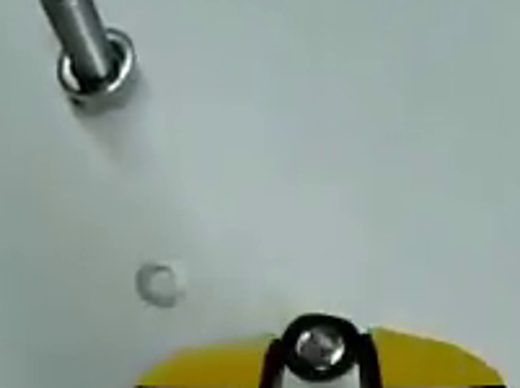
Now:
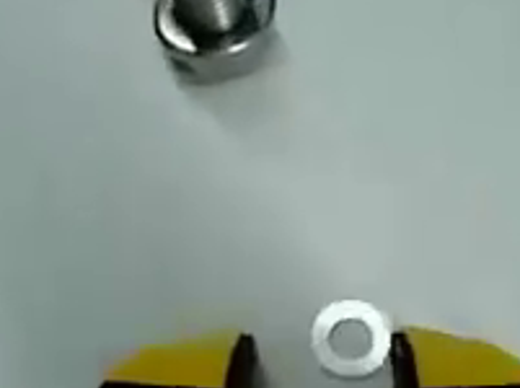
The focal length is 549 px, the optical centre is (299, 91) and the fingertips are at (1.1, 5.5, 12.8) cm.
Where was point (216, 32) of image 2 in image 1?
[96, 78]
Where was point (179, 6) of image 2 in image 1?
[73, 62]
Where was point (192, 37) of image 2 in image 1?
[80, 82]
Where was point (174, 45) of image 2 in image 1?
[70, 85]
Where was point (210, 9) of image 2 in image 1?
[90, 63]
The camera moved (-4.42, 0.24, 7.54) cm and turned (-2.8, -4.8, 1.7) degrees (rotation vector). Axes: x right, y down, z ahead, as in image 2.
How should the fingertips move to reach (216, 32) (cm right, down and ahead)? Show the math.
In image 1: (96, 78)
Lens distortion: too large to triangulate
Depth by eye: about 14.9 cm
Right of the camera = (x - centre x) * depth / focal length = (216 - 299) * 14.9 / 549 = -2.3 cm
Down from the camera = (y - centre y) * depth / focal length = (32 - 91) * 14.9 / 549 = -1.6 cm
From the fingertips = (right, down, depth) - fingertips = (-2.3, -1.6, 14.9) - (1.1, 5.5, 12.8) = (-3.4, -7.1, 2.1) cm
Would the fingertips close on that exact spot? no
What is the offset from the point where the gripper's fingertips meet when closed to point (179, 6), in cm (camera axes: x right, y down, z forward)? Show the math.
In image 1: (73, 62)
Lens distortion: too large to triangulate
Depth by eye: about 14.5 cm
Right of the camera = (x - centre x) * depth / focal length = (179 - 299) * 14.5 / 549 = -3.2 cm
Down from the camera = (y - centre y) * depth / focal length = (6 - 91) * 14.5 / 549 = -2.2 cm
From the fingertips = (right, down, depth) - fingertips = (-3.2, -2.2, 14.5) - (1.1, 5.5, 12.8) = (-4.3, -7.7, 1.7) cm
Would the fingertips close on that exact spot? no
